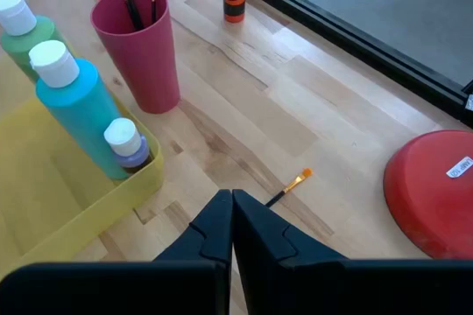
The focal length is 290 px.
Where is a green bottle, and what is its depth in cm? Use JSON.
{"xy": [31, 30], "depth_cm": 24.6}
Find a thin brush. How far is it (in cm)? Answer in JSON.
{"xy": [307, 173], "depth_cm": 31.4}
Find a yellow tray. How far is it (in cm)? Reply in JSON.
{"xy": [32, 199], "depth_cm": 32.4}
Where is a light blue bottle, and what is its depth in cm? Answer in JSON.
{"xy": [72, 92], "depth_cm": 21.0}
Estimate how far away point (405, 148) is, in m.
0.302
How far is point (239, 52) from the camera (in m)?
0.414
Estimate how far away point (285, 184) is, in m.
0.312
